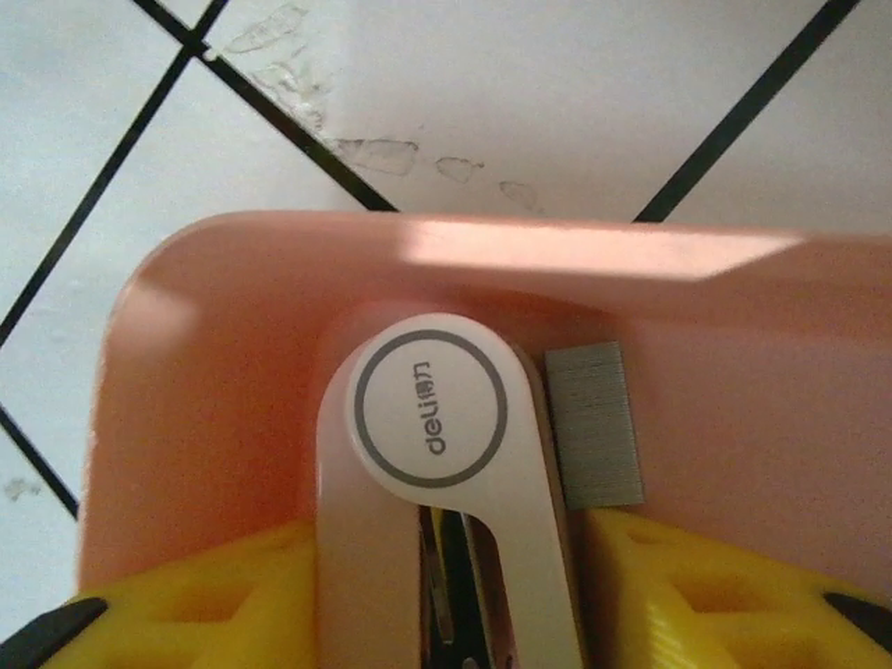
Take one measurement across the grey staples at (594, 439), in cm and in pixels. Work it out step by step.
True span: about 2.6 cm
Endpoints: (579, 346), (606, 507)
Apparent span = sqrt((606 - 579)^2 + (507 - 346)^2) = 163 px
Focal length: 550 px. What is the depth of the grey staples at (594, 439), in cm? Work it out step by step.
Depth = focal length * true span / apparent span = 550 * 2.6 / 163 = 8.8 cm
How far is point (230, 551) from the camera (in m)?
0.077
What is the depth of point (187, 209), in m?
0.120
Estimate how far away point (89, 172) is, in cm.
12.7
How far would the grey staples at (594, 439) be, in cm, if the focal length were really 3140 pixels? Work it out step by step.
Depth = focal length * true span / apparent span = 3140 * 2.6 / 163 = 50.1 cm
